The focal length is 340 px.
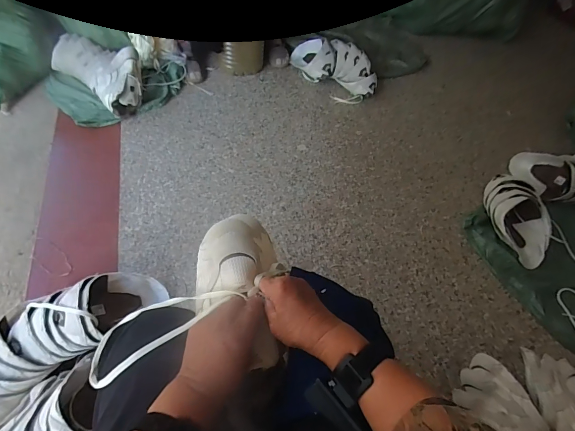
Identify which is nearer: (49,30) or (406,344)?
(406,344)

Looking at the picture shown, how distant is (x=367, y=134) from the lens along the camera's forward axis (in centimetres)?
136.5

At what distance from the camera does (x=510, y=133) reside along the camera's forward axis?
59.13 inches

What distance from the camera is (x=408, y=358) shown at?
0.86 metres

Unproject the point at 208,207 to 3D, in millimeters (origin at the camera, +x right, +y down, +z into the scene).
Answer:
(-251, -26, 1070)

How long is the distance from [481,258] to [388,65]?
1.05m

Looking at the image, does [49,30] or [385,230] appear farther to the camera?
[49,30]

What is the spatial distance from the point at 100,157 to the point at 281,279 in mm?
999

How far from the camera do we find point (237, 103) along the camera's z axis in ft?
4.53

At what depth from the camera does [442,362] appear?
2.836 ft

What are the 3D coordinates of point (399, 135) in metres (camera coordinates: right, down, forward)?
(0.463, -0.329, 1.389)

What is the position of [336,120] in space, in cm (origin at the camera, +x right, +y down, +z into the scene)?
(20.6, -39.6, 140.0)

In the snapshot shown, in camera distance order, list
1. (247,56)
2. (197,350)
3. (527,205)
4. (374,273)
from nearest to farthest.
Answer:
(197,350), (374,273), (527,205), (247,56)

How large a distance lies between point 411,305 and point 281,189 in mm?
540

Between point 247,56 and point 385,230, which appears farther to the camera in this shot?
point 247,56

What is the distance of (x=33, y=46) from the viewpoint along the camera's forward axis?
1.30 metres

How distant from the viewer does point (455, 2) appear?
73.14 inches

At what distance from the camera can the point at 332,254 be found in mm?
1014

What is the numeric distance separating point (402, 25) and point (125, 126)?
1637 millimetres

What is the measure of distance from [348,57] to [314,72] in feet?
0.54

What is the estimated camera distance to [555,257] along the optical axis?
1.06 metres

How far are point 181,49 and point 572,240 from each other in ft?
5.42

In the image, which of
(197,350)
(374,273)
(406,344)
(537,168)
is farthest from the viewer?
(537,168)
